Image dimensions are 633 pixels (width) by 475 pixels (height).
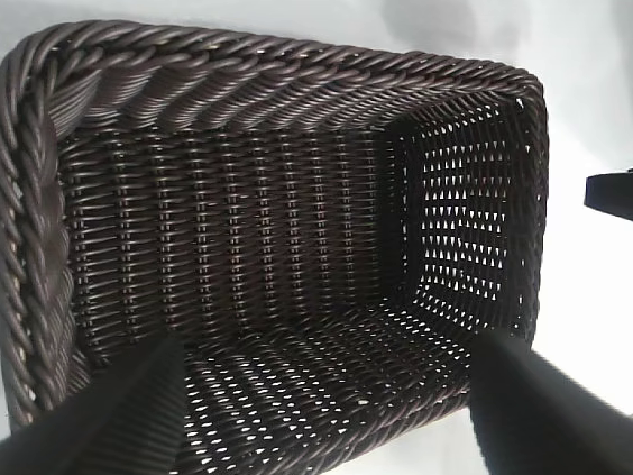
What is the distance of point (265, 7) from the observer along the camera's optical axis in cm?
35.0

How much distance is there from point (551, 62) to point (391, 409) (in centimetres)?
38.7

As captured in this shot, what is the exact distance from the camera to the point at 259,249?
1.148 ft

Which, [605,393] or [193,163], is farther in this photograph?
[605,393]

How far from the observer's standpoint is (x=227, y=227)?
33.6 centimetres

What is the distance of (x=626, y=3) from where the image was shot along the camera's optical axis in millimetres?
596

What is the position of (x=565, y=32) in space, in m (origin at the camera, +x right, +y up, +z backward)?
(0.233, 0.192, -0.538)

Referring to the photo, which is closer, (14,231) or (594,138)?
(14,231)

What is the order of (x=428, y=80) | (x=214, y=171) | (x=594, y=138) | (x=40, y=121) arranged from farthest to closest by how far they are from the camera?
(x=594, y=138) > (x=214, y=171) > (x=428, y=80) > (x=40, y=121)

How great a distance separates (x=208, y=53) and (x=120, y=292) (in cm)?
15.5

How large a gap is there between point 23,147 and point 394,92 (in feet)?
0.554

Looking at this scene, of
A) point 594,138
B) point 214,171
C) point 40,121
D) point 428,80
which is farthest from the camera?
point 594,138

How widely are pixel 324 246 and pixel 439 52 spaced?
18.5 centimetres

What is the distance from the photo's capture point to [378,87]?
0.853ft

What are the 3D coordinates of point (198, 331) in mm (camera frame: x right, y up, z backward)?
(-67, -54, -334)

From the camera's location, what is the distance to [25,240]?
0.593 feet

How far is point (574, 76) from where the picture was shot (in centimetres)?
55.6

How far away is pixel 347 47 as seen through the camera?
9.23 inches

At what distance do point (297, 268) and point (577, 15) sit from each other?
391 mm

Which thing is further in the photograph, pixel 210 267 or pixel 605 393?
pixel 605 393

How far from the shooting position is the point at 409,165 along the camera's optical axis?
397mm

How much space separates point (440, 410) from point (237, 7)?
255mm

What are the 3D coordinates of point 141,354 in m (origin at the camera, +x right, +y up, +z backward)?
(-0.030, -0.020, -0.102)
